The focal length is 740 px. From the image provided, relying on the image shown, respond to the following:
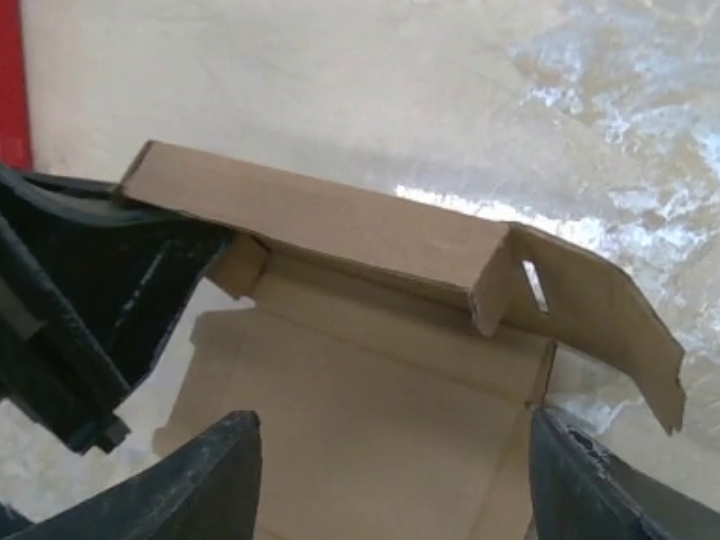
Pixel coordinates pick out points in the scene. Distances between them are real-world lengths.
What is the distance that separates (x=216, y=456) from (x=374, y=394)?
168 mm

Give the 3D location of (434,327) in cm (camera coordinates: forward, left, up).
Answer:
(27.4, -2.8, -2.2)

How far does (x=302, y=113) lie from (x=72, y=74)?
154 mm

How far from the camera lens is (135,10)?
0.394 meters

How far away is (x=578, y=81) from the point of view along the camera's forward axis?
0.906 ft

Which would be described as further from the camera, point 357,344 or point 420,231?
point 357,344

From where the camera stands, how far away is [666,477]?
0.239 metres

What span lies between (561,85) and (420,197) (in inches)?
2.68

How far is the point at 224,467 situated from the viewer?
0.110m

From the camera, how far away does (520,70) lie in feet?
0.944

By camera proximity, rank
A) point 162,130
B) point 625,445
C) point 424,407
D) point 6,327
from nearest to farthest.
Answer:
point 6,327, point 625,445, point 424,407, point 162,130

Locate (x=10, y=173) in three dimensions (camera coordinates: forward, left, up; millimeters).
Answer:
(185, 85, 23)

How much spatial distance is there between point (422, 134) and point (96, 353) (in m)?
0.156

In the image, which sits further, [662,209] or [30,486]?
[30,486]

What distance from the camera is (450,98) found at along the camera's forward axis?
0.300 m

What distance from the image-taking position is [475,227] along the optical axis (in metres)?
0.187

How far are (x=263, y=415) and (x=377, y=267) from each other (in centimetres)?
12.6

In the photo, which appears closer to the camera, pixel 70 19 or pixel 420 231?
pixel 420 231

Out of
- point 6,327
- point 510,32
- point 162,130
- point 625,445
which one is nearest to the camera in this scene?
point 6,327

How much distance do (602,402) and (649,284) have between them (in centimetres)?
4.4

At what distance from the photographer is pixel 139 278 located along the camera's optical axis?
24.1cm

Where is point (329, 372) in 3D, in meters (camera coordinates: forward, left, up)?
(0.287, 0.012, -0.040)

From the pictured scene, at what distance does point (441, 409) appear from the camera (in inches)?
10.47
